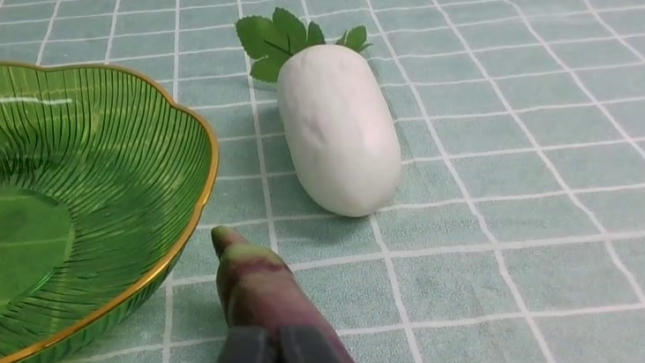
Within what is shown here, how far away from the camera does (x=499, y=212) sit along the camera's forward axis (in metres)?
0.382

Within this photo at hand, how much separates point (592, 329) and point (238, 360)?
0.249 m

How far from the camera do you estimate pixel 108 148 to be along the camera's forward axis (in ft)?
1.377

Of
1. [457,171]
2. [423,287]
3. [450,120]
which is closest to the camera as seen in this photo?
[423,287]

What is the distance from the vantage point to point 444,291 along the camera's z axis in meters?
0.338

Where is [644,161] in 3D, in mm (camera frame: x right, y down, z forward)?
(159, -10, 415)

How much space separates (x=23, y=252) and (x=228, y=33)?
0.858ft

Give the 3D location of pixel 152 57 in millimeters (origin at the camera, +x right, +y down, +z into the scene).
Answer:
(-117, -85, 541)

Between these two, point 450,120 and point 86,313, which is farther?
point 450,120

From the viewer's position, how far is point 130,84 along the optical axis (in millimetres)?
424

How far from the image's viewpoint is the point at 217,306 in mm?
330

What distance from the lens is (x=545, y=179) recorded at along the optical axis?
0.404 meters

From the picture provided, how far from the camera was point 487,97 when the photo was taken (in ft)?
1.555

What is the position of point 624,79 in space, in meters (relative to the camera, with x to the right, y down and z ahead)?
(0.175, -0.060, 0.488)

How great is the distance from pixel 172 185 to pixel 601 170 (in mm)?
211

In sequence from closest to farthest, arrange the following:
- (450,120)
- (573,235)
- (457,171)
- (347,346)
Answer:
(347,346) < (573,235) < (457,171) < (450,120)

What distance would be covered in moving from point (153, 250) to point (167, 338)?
4.9 centimetres

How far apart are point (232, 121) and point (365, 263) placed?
0.489 feet

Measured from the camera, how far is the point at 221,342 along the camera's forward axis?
12.27 inches

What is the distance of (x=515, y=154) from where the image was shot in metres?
0.423

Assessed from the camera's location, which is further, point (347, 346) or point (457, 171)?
point (457, 171)

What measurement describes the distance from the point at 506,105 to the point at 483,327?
0.182 m

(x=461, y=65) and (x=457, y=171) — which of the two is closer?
(x=457, y=171)
